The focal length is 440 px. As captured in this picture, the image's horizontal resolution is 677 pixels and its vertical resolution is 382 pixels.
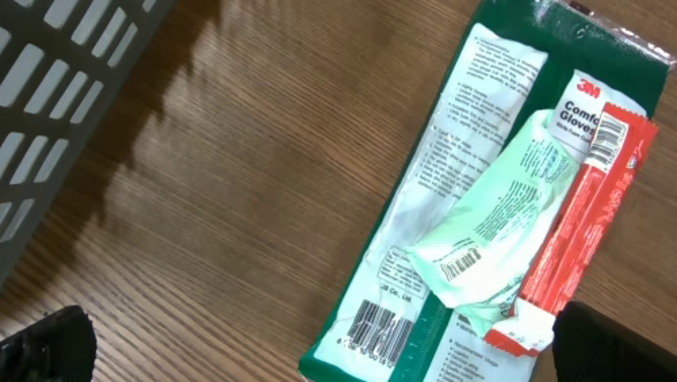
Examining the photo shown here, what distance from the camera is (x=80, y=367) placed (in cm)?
8.5

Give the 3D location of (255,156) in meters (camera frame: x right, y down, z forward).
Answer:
(-0.055, -0.023, 0.287)

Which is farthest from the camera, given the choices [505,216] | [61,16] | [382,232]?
[382,232]

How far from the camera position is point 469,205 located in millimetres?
255

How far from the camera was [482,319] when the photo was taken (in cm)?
26.5

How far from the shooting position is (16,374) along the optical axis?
0.227ft

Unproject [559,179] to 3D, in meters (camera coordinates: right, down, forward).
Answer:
(0.125, -0.007, 0.251)

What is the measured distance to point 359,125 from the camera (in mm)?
292

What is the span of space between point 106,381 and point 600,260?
334mm

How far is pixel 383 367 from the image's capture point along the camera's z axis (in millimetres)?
274

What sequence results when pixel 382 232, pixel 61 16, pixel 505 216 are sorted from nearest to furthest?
pixel 61 16
pixel 505 216
pixel 382 232

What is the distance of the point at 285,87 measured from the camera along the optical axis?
0.289 m

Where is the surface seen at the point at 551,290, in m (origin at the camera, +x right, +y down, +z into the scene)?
(0.116, 0.054, 0.244)

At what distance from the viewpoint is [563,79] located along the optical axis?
28.6 cm

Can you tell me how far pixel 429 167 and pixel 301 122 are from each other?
88 mm

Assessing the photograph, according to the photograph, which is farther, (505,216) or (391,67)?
(391,67)

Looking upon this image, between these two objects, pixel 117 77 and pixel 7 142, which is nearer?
pixel 7 142

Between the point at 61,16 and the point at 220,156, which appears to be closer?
the point at 61,16

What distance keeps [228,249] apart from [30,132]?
0.423 ft

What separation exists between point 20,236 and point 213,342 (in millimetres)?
134

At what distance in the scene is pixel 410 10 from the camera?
0.970ft

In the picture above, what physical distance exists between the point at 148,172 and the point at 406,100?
0.580 ft

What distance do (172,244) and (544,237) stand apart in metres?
0.225
